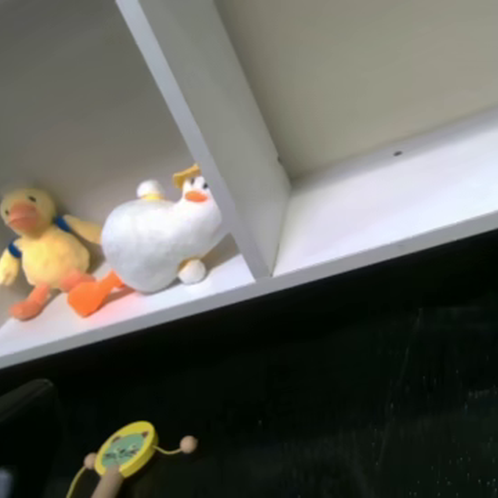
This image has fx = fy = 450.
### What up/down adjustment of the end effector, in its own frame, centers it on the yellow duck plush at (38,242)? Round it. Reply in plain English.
In the gripper's own frame, the vertical correction needed to align with the yellow duck plush at (38,242) is 13 cm down.

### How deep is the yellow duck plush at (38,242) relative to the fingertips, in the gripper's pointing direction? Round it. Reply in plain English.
The gripper's remaining advance to be level with the yellow duck plush at (38,242) is 33 cm.

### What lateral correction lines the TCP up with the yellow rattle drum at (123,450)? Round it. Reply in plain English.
Measured left/right from the fingertips, the yellow rattle drum at (123,450) sits 12 cm left.

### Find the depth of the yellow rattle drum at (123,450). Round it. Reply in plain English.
The camera is separated from the yellow rattle drum at (123,450) by 34 cm.

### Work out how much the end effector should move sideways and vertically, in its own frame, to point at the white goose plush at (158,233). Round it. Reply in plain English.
Aligning the claw with the white goose plush at (158,233) in gripper coordinates takes 10 cm left and 7 cm down.

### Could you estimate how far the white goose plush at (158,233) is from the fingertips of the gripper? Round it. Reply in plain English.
Straight-line range from the fingertips to the white goose plush at (158,233): 27 cm.

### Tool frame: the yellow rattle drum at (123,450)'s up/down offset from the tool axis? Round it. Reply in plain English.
From the hand camera's perspective, the yellow rattle drum at (123,450) is offset from the gripper centerline by 22 cm down.

